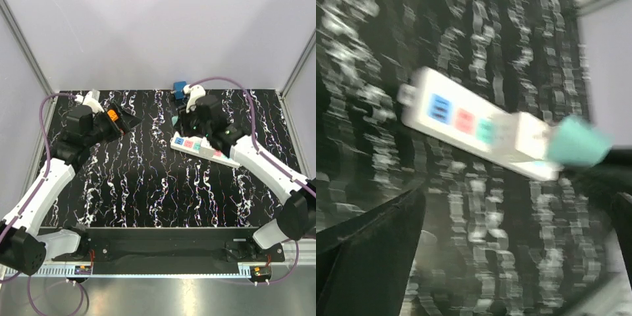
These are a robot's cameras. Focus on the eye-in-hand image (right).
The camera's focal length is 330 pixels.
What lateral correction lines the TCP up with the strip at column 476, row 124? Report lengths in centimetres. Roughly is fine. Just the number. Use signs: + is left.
7
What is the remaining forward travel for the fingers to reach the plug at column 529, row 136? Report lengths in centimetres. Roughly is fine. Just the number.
24
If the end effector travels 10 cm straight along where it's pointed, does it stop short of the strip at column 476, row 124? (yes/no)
yes
